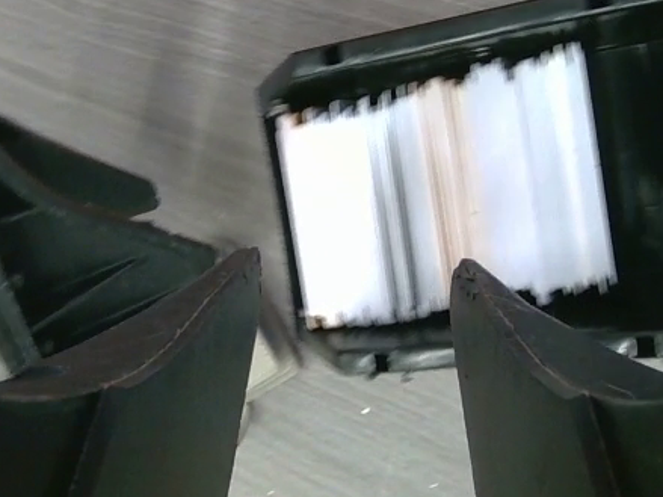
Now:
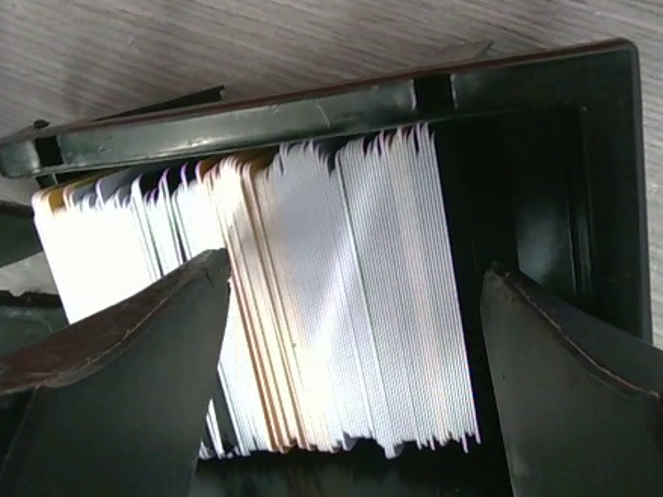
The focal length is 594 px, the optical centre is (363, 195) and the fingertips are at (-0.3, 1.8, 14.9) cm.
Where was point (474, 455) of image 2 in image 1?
[612, 292]
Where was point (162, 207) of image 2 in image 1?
[381, 118]
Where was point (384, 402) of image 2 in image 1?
[539, 258]
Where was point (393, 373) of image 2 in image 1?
[547, 234]
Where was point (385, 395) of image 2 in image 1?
[540, 252]
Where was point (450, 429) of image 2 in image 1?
[591, 276]
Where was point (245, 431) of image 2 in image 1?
[428, 284]
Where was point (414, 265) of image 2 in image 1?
[566, 148]
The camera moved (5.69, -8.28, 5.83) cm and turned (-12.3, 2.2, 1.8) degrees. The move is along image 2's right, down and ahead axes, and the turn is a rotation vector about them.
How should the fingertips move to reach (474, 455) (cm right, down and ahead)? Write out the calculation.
In image 1: (612, 292)
Lens distortion: small
Without the rotation = (612, 292) rotated by (12.3, -2.2, -1.8) degrees = (584, 156)
Parallax in y = 156 - 455 = -299 px
Pixels from centre = 156 - 195 = -39 px
Depth = (focal length * move down - pixels from centre * move ahead) / parallax = (594 * (-8.28) - (-39) * 5.83) / (-299) = (-4918.32 - (-227.37)) / (-299) = -4690.95 / (-299) = 15.7 cm
Right of the camera = (x - centre x) * depth / focal length = (474 - 363) * 15.7 / 594 = 2.9 cm
Down from the camera = (y - centre y) * depth / focal length = (455 - 195) * 15.7 / 594 = 6.9 cm
Offset = (right, down, depth) - fingertips = (2.9, 6.9, 15.7) - (-0.3, 1.8, 14.9) = (3.2, 5.1, 0.8) cm
Would the fingertips close on that exact spot? no
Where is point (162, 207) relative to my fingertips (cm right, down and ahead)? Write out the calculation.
In image 1: (381, 118)
Lens distortion: small
Without the rotation = (381, 118) rotated by (12.3, -2.2, -1.8) degrees = (354, -18)
Parallax in y = -18 - 207 = -225 px
Pixels from centre = -18 - 195 = -213 px
Depth = (focal length * move down - pixels from centre * move ahead) / parallax = (594 * (-8.28) - (-213) * 5.83) / (-225) = (-4918.32 - (-1241.79)) / (-225) = -3676.53 / (-225) = 16.3 cm
Right of the camera = (x - centre x) * depth / focal length = (162 - 363) * 16.3 / 594 = -5.5 cm
Down from the camera = (y - centre y) * depth / focal length = (207 - 195) * 16.3 / 594 = 0.3 cm
Offset = (right, down, depth) - fingertips = (-5.5, 0.3, 16.3) - (-0.3, 1.8, 14.9) = (-5.2, -1.5, 1.4) cm
Would the fingertips close on that exact spot? no
